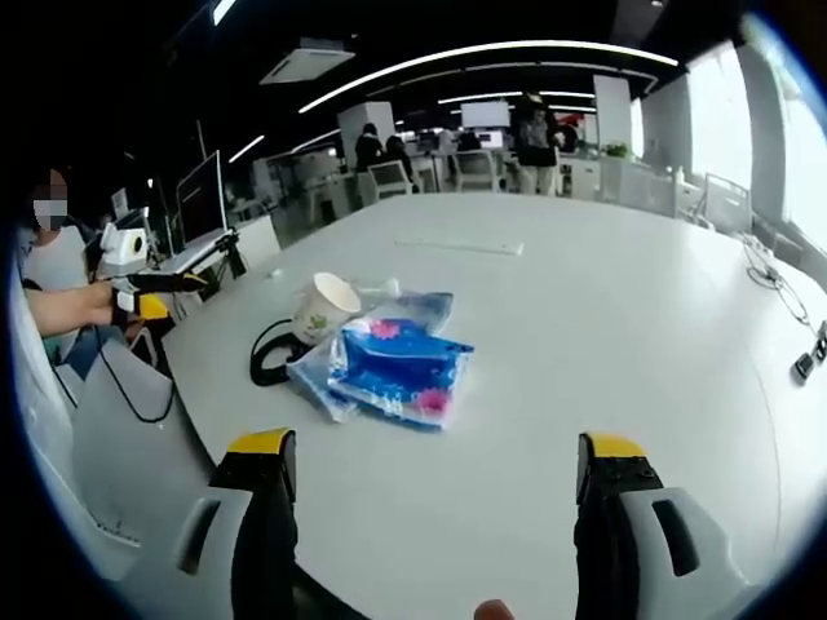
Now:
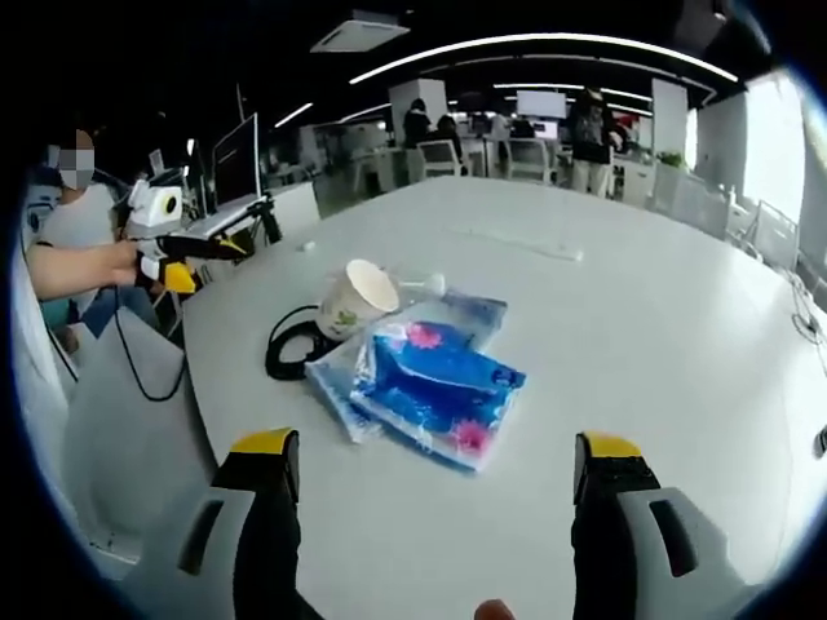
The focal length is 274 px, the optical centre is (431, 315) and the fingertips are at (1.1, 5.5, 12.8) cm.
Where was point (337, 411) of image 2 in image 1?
[319, 398]
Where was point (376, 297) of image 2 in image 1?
[341, 301]
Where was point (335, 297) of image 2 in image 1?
[306, 305]
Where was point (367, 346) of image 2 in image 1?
[337, 340]
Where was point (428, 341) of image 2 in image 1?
[388, 332]
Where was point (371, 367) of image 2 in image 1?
[343, 357]
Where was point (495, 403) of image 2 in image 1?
[448, 368]
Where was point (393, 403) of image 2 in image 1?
[364, 384]
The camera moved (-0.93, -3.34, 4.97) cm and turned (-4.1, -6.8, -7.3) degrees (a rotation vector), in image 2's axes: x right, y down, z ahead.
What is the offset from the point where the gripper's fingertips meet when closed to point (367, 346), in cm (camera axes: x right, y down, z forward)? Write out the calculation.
Match in image 1: (337, 340)
Lens distortion: small
Without the rotation = (337, 340) rotated by (4.1, 6.8, 7.3) degrees = (371, 310)
Disparity in y = 310 - 346 = -36 px
Pixels from centre = 310 - 315 = -5 px
Depth = (focal length * move down - pixels from centre * move ahead) / disparity = (274 * (-3.34) - (-5) * 4.97) / (-36) = (-915.16 - (-24.85)) / (-36) = -890.31 / (-36) = 24.7 cm
Right of the camera: about -5.9 cm
Down from the camera: about 2.9 cm
From the fingertips = (right, down, depth) - fingertips = (-5.9, 2.9, 24.7) - (1.1, 5.5, 12.8) = (-7.0, -2.6, 11.9) cm
If I closed now, would that point be between the fingertips? no
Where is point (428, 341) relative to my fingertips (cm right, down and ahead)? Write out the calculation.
Match in image 1: (388, 332)
Lens distortion: small
Without the rotation = (388, 332) rotated by (4.1, 6.8, 7.3) degrees = (420, 309)
Disparity in y = 309 - 341 = -32 px
Pixels from centre = 309 - 315 = -6 px
Depth = (focal length * move down - pixels from centre * move ahead) / disparity = (274 * (-3.34) - (-6) * 4.97) / (-32) = (-915.16 - (-29.82)) / (-32) = -885.34 / (-32) = 27.7 cm
Right of the camera = (x - centre x) * depth / focal length = (428 - 431) * 27.7 / 274 = -0.3 cm
Down from the camera = (y - centre y) * depth / focal length = (341 - 315) * 27.7 / 274 = 2.6 cm
From the fingertips = (right, down, depth) - fingertips = (-0.3, 2.6, 27.7) - (1.1, 5.5, 12.8) = (-1.4, -2.9, 14.9) cm
If I closed now, would that point be between the fingertips? no
